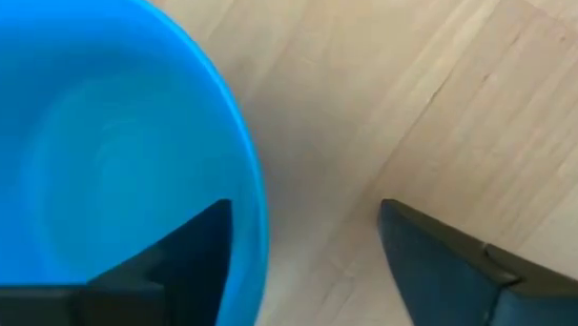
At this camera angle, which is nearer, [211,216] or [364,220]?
[211,216]

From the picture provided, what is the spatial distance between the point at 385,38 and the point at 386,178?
0.06m

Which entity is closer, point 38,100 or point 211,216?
point 211,216

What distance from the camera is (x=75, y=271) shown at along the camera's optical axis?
0.472 feet

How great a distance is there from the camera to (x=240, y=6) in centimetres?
15.0

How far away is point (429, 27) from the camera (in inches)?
5.60

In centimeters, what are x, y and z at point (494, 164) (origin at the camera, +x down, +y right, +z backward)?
(0.1, 8.3, -14.0)

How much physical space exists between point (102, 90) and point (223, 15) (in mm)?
61

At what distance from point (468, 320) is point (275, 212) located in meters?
0.09

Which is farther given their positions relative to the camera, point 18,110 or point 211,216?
point 18,110

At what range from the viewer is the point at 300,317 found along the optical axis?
0.15 m

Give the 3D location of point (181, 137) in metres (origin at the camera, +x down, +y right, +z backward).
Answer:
(-0.011, -0.045, -0.143)

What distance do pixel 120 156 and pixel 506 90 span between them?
163 millimetres

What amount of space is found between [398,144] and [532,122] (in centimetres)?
5.2

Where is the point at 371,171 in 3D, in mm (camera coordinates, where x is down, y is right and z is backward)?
(4, 34, -145)

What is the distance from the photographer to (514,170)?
0.14 meters

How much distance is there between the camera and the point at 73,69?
12.4 centimetres

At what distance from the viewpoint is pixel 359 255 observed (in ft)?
0.48

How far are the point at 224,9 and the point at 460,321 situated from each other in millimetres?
143

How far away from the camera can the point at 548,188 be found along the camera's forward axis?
138mm

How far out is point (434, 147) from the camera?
5.60 inches
